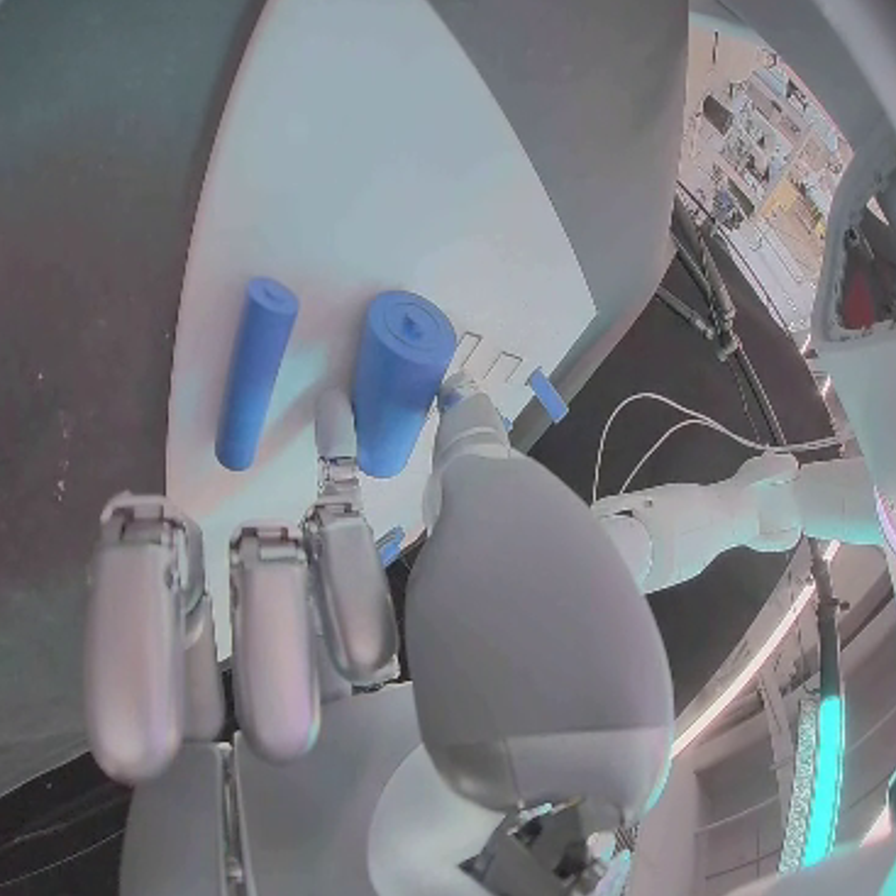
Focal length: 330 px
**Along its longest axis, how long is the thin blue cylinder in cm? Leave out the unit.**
4.9

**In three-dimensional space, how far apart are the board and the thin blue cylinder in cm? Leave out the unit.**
6.4

